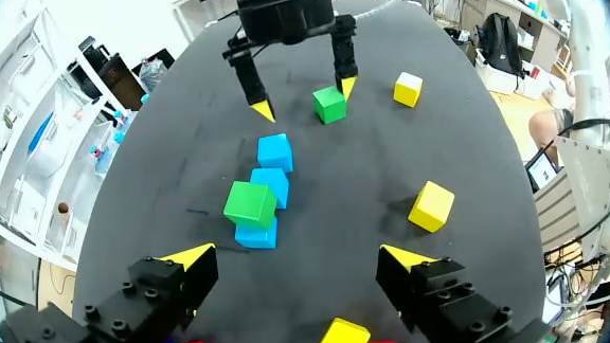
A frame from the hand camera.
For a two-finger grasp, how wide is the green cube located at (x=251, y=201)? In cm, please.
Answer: 3.9
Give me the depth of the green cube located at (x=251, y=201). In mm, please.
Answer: 165
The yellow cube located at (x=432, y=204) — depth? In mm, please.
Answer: 161
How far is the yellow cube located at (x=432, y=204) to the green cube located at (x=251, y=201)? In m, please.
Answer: 0.149
